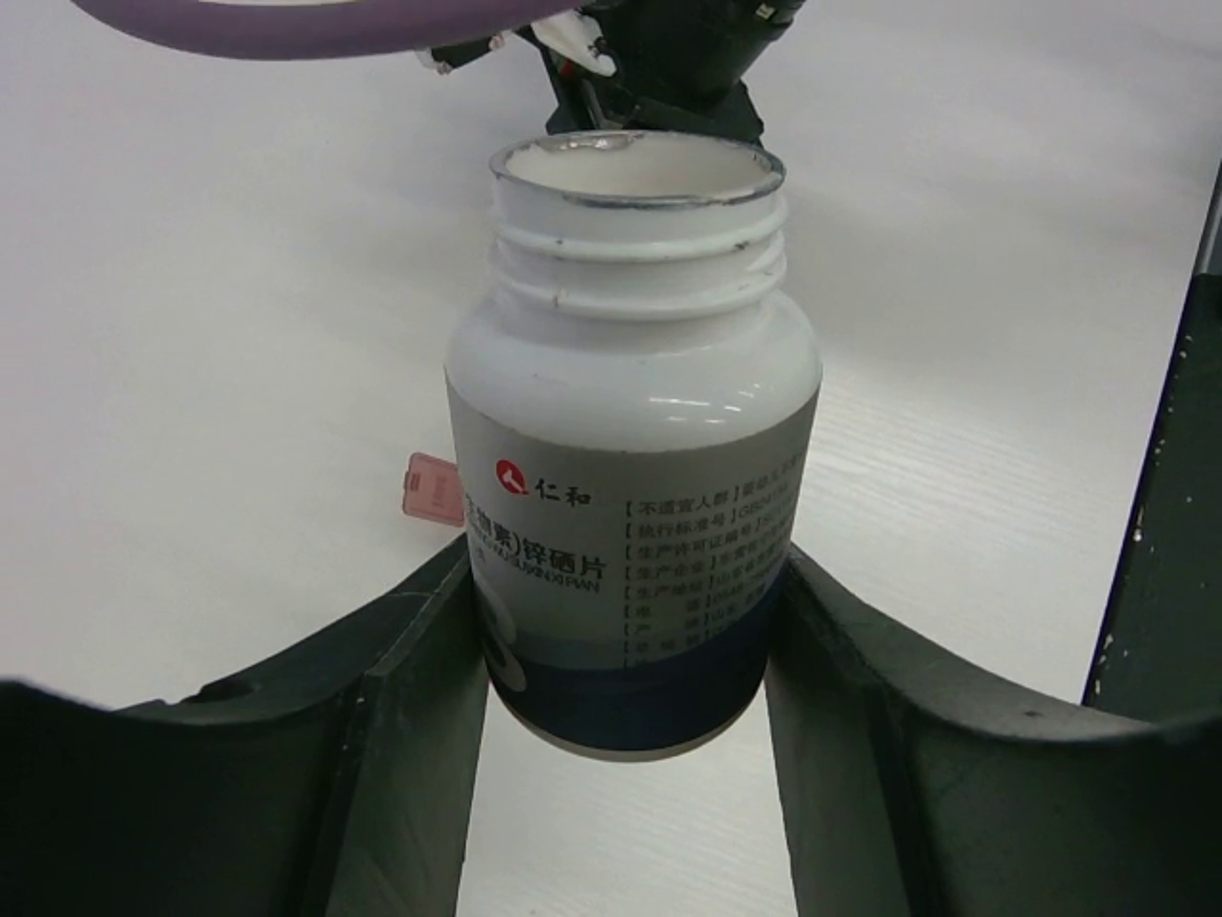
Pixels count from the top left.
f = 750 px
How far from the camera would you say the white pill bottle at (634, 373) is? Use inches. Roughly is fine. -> Approx. 3 inches
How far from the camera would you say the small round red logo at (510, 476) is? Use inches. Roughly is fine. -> Approx. 3 inches
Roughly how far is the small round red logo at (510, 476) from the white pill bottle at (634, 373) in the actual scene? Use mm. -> Approx. 20 millimeters
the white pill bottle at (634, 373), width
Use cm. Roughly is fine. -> Approx. 5 centimeters
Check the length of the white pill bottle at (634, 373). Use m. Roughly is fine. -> Approx. 0.09 meters
